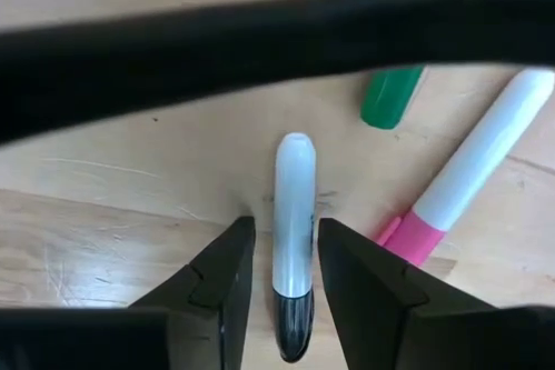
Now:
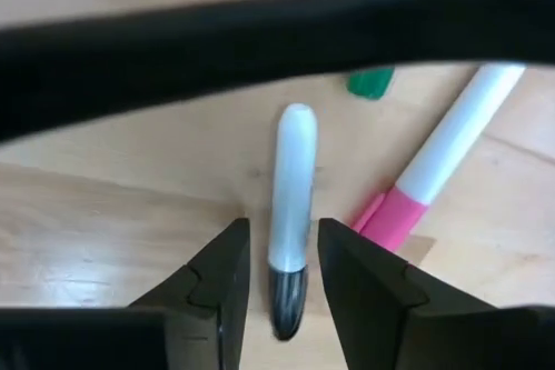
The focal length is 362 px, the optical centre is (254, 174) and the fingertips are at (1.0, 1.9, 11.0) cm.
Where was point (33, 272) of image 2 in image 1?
[54, 291]
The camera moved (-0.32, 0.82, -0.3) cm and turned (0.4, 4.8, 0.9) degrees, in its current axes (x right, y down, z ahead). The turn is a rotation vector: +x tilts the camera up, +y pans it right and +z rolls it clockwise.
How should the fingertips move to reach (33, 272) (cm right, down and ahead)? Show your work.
Match in image 1: (54, 291)
Lens distortion: small
Without the rotation = (54, 291) rotated by (-0.4, -4.8, -0.9) degrees = (14, 304)
Disparity in y = 304 − 272 = 32 px
Pixels from centre = 304 − 174 = 130 px
Depth = (focal length × move down − pixels from centre × move ahead) / disparity = (362 × 0.82 − 130 × (-0.3)) / 32 = (296.84 − (-39)) / 32 = 335.84 / 32 = 10.5 cm
Right of the camera = (x − centre x) × depth / focal length = (33 − 254) × 10.5 / 362 = -6.4 cm
Down from the camera = (y − centre y) × depth / focal length = (272 − 174) × 10.5 / 362 = 2.8 cm
Offset = (right, down, depth) − fingertips = (-6.4, 2.8, 10.5) − (1.0, 1.9, 11.0) = (-7.4, 0.9, -0.5) cm
Between the fingers? no
